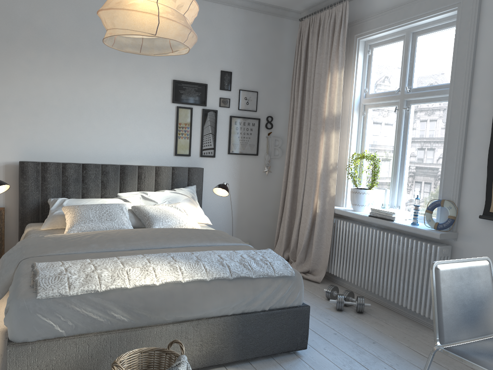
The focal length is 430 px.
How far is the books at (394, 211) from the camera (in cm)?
357.0
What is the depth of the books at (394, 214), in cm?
357.6
